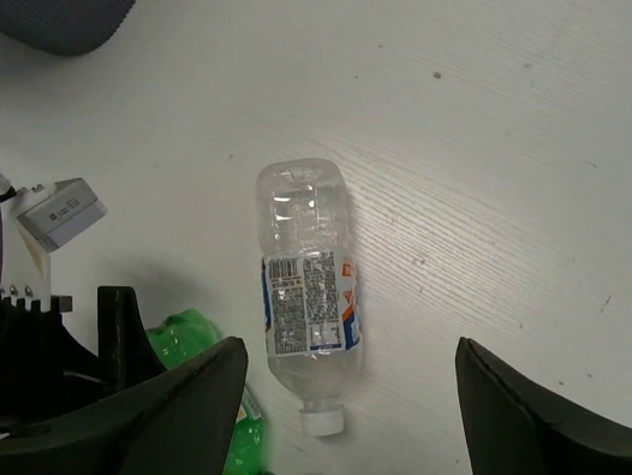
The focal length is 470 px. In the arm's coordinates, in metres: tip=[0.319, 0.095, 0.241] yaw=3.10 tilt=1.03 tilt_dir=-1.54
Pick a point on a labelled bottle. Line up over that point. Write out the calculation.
Labelled bottle: pixel (302, 195)
Where the gripper would land: (396, 355)
Error right in the image ≈ -0.062 m
Error up in the image ≈ 0.111 m
Image right, in the arm's axes = (cos(yaw), sin(yaw)) = (cos(3.10), sin(3.10)) = (-0.999, 0.042)
Image up, in the arm's axes = (-sin(yaw), cos(yaw)) = (-0.042, -0.999)
Move = error right × image right + error up × image up = -0.062 × (-0.999, 0.042) + 0.111 × (-0.042, -0.999) = (0.057, -0.113) m
Goal = tip + move = (0.319, 0.095) + (0.057, -0.113) = (0.376, -0.018) m
Distance to move = √(0.057² + (-0.113)²) = 0.127 m
Lined up to begin with (within 0.02 m)? 0.127 ≥ 0.02, so no
